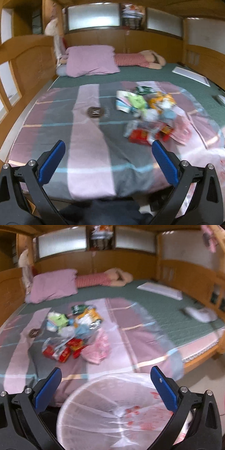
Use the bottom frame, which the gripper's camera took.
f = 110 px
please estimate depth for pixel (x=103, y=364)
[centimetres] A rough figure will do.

around 34 cm

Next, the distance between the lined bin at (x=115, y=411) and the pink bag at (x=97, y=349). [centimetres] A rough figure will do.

around 25 cm

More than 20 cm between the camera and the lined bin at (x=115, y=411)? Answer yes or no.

yes

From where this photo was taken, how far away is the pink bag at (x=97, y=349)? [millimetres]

around 345 mm

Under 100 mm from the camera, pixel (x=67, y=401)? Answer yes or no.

no

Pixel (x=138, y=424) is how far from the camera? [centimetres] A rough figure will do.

around 27 cm

